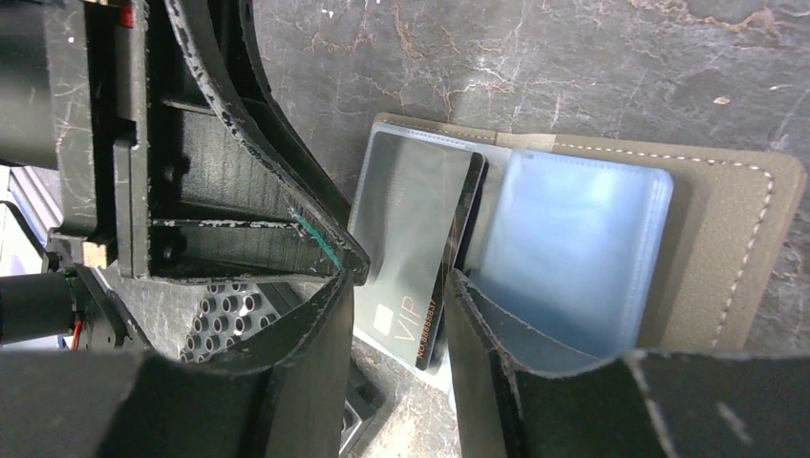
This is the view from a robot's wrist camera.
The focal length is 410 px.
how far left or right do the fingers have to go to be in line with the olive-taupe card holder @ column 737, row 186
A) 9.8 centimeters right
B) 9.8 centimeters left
A

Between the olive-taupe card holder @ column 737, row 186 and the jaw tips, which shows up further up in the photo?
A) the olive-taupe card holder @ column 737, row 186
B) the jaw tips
A

